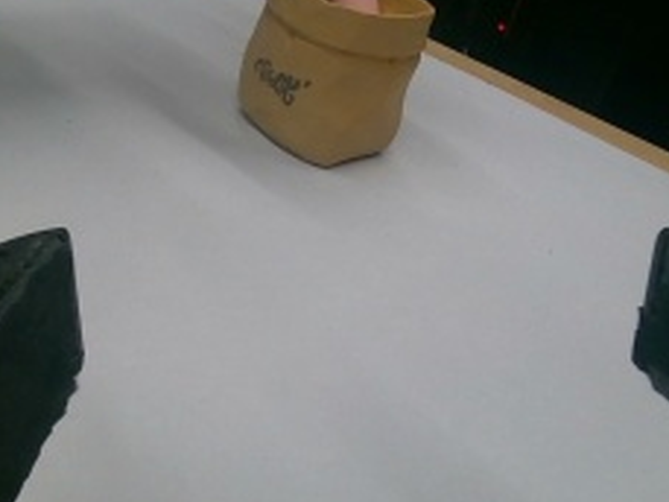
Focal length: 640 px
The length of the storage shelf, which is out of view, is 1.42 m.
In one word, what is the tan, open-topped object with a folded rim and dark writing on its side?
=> Bag
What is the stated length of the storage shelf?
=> The stated length of the storage shelf is 1.42 m.
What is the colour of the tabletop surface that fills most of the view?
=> Light grey or white
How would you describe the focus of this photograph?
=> The photograph is somewhat soft and grainy, with little fine detail.
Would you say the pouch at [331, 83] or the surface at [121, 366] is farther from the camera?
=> the pouch at [331, 83]
